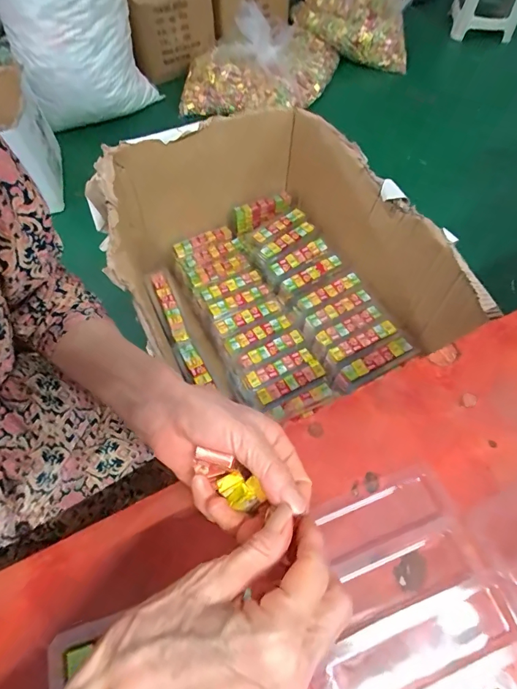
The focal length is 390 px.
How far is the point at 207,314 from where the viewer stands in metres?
0.724

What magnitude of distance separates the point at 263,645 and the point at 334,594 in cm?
5.3

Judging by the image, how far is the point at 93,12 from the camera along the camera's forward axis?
4.331 ft

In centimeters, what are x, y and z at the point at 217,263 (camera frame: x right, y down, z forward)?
(-8.2, -16.2, 76.8)

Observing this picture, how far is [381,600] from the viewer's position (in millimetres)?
258

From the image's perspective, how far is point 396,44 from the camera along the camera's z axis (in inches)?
70.45

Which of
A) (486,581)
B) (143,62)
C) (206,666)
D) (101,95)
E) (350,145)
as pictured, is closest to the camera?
(206,666)

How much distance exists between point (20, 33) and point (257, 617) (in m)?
1.785

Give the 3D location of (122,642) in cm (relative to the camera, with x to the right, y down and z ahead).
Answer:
(-5.7, 12.4, 16.1)

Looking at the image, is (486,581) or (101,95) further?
(101,95)

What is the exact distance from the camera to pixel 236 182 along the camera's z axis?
2.391 feet

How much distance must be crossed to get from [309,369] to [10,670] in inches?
19.91

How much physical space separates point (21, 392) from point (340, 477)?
29.4 cm

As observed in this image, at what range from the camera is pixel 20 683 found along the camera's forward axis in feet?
0.768

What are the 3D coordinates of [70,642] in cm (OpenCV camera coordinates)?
(-11.7, 18.6, 24.0)

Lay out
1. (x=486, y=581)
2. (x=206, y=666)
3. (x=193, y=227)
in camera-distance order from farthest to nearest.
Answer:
(x=193, y=227) → (x=486, y=581) → (x=206, y=666)

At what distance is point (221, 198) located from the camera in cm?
74.5

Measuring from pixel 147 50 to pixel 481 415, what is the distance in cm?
195.5

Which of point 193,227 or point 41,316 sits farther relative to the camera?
point 193,227

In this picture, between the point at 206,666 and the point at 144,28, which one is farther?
the point at 144,28

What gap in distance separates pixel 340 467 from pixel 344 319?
400mm

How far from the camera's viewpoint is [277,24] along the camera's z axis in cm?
181.5

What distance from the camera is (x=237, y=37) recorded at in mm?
1580
